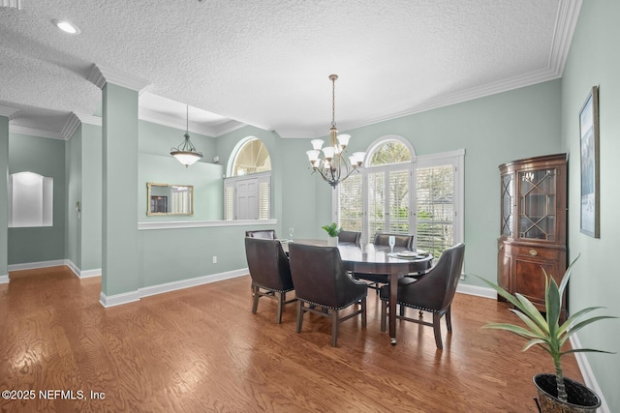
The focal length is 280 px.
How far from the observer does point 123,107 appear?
3613 millimetres

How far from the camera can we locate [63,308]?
346 cm

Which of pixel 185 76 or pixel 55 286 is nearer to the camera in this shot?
pixel 185 76

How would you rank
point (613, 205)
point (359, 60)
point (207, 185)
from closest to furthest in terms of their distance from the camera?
1. point (613, 205)
2. point (359, 60)
3. point (207, 185)

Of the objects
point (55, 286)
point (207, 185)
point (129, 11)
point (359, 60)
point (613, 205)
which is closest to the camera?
point (613, 205)

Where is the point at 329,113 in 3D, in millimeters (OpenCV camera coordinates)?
(356, -1666, 4961)

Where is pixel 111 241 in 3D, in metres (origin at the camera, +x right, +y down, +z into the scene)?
(-2.51, 0.44, 3.51)

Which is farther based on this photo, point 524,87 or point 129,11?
point 524,87

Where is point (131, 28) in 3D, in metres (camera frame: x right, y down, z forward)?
(-1.71, -1.71, 2.65)

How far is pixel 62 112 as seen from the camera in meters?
5.00

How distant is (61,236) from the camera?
242 inches

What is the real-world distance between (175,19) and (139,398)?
3049 millimetres

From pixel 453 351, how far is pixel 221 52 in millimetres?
3750

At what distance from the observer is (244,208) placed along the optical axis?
6.80 metres

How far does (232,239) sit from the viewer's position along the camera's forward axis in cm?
512

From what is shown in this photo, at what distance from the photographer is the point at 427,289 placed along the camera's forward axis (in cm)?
243

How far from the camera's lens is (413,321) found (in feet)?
8.09

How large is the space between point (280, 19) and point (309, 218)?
3975 mm

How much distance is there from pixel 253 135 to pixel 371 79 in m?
3.57

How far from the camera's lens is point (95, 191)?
17.1 feet

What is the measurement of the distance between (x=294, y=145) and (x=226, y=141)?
2308 mm

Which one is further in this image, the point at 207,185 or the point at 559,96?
the point at 207,185

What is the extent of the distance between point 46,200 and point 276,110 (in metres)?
5.44
